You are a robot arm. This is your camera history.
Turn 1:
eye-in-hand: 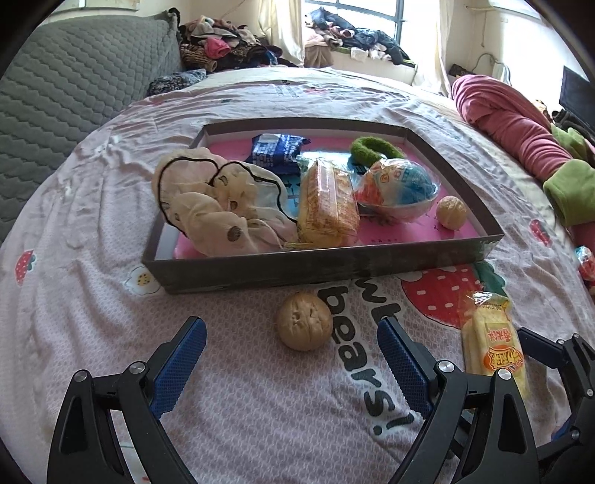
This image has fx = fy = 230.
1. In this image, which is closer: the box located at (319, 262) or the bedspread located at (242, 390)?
the bedspread
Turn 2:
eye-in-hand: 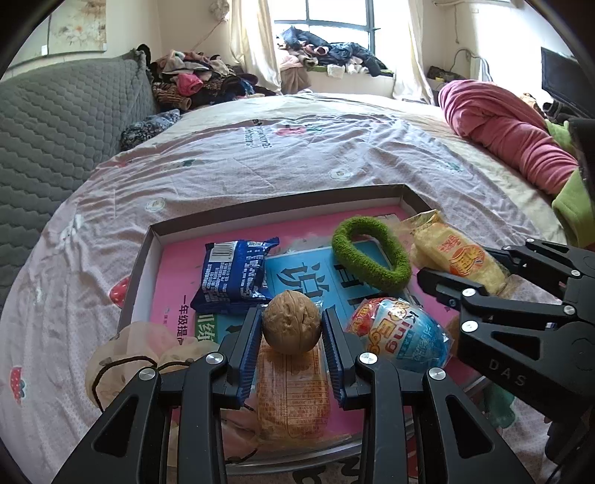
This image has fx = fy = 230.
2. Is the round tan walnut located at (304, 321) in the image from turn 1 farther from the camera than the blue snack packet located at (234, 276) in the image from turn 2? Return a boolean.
false
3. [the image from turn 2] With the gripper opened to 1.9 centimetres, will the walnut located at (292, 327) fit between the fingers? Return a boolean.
false
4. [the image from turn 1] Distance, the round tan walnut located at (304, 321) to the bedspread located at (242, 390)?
approximately 5.3 centimetres
